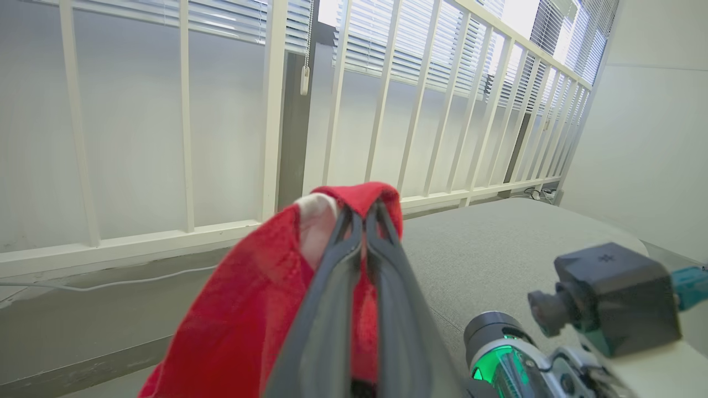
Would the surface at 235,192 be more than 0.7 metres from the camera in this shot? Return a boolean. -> true
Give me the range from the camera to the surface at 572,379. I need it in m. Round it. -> 0.12 metres
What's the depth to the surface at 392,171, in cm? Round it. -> 130 centimetres
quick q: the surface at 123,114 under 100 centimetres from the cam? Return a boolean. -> true
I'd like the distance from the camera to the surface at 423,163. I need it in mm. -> 1345 millimetres
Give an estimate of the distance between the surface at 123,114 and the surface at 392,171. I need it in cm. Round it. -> 101 centimetres
